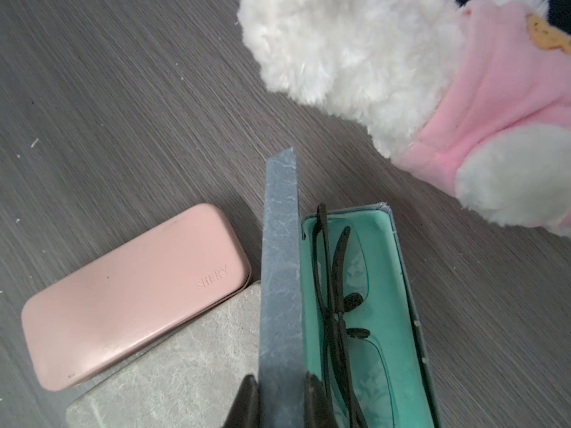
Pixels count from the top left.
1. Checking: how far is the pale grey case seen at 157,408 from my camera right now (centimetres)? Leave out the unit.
17.8
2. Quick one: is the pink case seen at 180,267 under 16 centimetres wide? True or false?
True.
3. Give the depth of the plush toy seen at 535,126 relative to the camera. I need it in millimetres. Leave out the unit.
131
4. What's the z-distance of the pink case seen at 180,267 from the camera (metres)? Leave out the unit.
0.190
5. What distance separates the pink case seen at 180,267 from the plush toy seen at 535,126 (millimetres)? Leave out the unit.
220
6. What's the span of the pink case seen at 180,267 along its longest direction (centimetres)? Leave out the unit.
16.2
